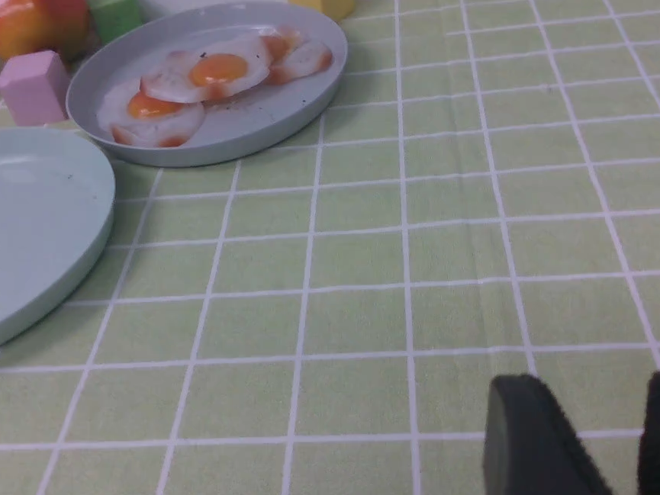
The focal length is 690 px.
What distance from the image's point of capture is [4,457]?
297 millimetres

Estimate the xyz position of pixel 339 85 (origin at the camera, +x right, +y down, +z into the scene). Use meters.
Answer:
(0.006, -0.117, 0.500)

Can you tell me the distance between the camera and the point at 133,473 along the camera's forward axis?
0.937 feet

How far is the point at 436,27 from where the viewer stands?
1.799ft

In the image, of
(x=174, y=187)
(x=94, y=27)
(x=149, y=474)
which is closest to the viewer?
(x=149, y=474)

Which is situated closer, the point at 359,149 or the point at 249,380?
the point at 249,380

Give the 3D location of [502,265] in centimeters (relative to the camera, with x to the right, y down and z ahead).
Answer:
(8.7, 0.9, 35.4)

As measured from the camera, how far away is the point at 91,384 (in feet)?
1.06

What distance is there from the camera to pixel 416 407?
11.68 inches

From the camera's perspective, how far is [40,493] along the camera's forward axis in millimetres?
282

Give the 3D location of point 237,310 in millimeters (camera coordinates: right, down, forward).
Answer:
(-47, 32, 348)

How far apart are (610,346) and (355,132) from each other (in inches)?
8.48

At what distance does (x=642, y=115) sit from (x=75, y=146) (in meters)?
0.36

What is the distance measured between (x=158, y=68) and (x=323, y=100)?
0.513 feet

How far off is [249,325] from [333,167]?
13.2 cm

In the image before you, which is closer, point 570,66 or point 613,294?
point 613,294

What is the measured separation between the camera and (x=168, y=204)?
16.43 inches

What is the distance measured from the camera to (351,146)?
444mm

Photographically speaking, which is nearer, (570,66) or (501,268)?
(501,268)

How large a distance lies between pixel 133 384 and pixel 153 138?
201mm

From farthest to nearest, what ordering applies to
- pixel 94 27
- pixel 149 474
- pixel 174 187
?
pixel 94 27 → pixel 174 187 → pixel 149 474

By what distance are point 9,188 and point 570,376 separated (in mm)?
355

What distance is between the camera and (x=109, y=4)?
0.57 m
